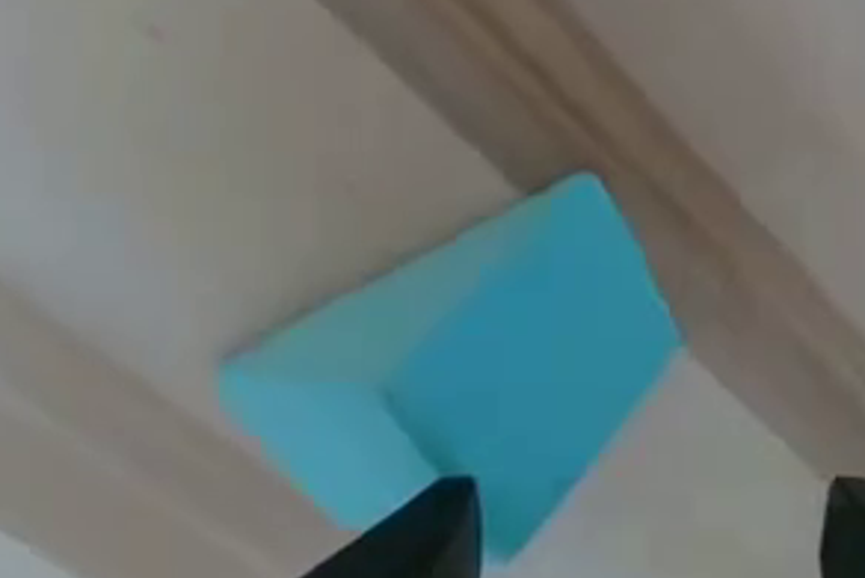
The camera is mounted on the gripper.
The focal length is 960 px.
- object length the light cyan block (centimeters): 5
- the light cyan block est. width (centimeters): 4
- distance from camera to the light cyan block (centimeters): 11
